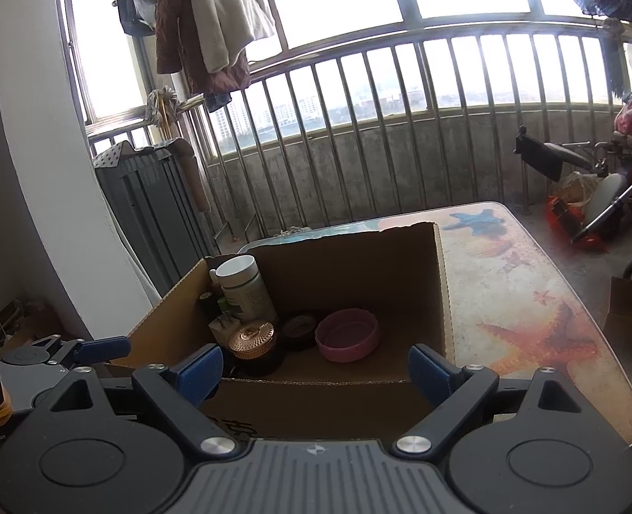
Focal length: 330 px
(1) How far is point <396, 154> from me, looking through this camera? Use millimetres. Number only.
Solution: 1519
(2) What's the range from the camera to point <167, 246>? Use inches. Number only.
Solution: 49.8
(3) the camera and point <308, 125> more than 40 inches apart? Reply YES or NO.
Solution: YES
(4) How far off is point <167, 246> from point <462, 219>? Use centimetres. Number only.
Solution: 110.2
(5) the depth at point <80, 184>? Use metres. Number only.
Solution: 0.854
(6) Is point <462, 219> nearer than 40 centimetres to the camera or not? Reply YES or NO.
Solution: NO
